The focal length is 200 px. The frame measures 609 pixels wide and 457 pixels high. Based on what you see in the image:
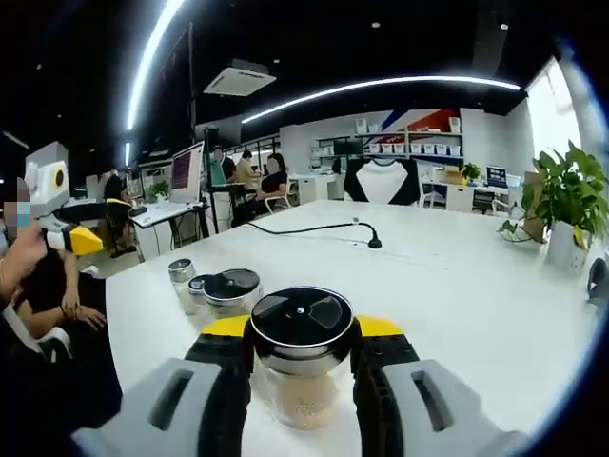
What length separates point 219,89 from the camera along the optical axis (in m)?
2.602

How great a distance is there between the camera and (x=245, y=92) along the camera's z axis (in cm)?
294.9

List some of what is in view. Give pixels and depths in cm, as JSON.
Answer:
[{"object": "seasoning bottle", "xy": [302, 354], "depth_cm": 7.7}]

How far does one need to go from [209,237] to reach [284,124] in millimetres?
5609

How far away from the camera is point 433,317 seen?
0.231 metres

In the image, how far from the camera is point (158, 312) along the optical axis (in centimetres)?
27.5

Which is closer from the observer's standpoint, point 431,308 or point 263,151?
point 431,308

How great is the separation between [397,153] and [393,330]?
5159mm

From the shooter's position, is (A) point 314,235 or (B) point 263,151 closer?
(A) point 314,235

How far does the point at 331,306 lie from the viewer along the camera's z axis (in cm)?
10.1

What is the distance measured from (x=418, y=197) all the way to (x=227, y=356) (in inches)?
45.18

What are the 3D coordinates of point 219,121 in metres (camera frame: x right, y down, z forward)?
(-0.871, -1.129, 1.784)

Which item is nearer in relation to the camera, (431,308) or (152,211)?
(431,308)

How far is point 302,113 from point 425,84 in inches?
139.55

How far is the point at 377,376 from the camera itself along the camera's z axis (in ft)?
0.162

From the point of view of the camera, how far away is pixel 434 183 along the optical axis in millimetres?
2172

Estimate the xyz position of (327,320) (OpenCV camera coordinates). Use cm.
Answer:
(1.3, 4.5, 9.0)

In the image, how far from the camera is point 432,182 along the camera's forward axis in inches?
86.49
